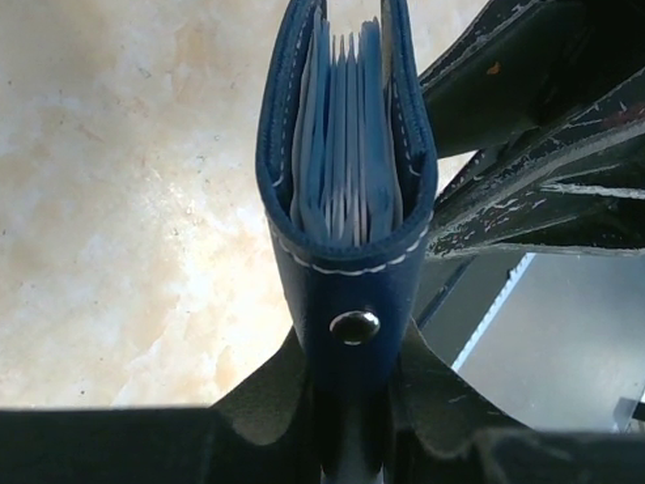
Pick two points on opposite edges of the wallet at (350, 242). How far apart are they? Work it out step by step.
Real size ≈ 2.0 cm
Edges: (272, 242), (425, 242)
Size in pixels = 425 − 272 = 153 px
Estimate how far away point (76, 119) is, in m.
0.24
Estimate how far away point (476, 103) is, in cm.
16.3
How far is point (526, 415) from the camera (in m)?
0.56
